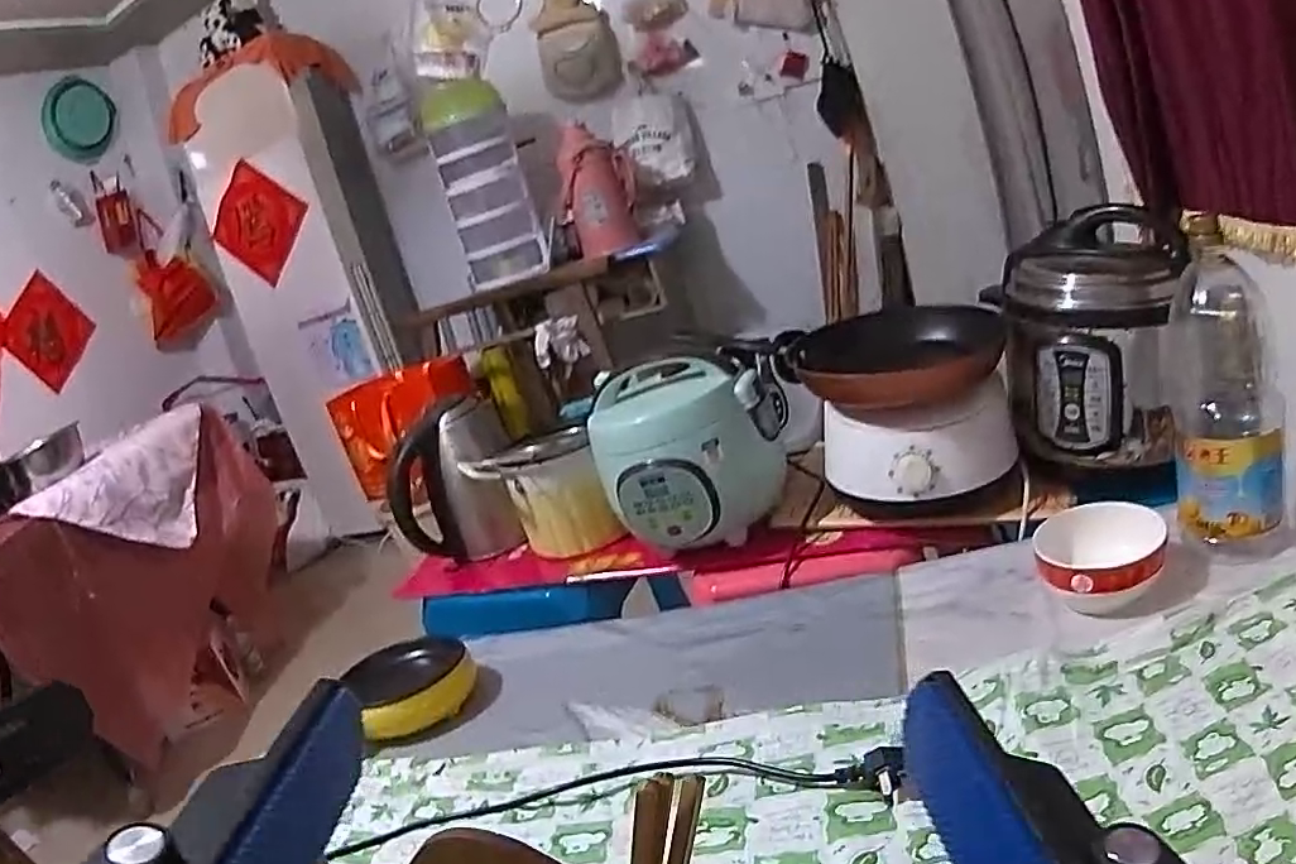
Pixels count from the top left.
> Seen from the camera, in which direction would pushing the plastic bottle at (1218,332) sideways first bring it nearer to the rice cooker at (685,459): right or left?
left
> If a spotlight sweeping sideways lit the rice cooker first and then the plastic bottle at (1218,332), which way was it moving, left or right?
right
